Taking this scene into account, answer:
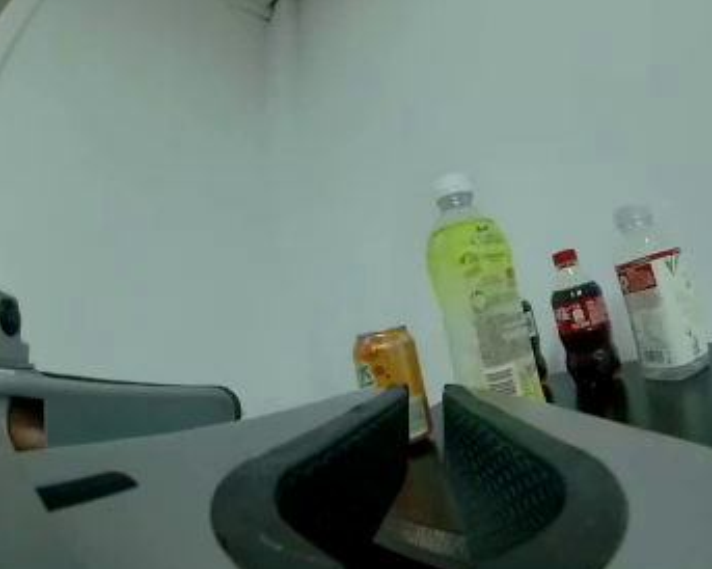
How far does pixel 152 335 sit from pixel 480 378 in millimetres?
818

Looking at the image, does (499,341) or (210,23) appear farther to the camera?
(210,23)

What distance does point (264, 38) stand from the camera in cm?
114.8

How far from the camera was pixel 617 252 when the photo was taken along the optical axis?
0.261m

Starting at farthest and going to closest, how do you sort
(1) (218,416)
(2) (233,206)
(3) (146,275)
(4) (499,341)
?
(2) (233,206), (3) (146,275), (4) (499,341), (1) (218,416)

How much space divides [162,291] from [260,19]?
49.94 inches

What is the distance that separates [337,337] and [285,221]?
404mm

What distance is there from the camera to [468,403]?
0.095 m

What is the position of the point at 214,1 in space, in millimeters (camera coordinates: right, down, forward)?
(-673, -1164, 1007)

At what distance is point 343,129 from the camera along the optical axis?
830mm

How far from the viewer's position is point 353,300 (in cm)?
79.8

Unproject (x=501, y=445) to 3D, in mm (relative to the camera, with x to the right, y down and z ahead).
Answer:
(36, 44, 75)

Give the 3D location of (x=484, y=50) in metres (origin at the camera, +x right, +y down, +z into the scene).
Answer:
(0.249, -0.475, 0.495)

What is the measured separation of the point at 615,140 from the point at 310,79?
99.1cm

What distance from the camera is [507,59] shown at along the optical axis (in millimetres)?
461

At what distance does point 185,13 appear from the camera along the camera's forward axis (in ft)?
3.012

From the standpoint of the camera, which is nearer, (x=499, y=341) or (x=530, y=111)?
(x=499, y=341)

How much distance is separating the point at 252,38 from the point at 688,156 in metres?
1.532

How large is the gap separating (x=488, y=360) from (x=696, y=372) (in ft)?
0.760

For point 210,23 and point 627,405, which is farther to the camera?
point 210,23

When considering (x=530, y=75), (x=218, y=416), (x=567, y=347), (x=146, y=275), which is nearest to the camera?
(x=218, y=416)

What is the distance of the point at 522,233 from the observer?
0.474m

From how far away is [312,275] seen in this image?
925 millimetres
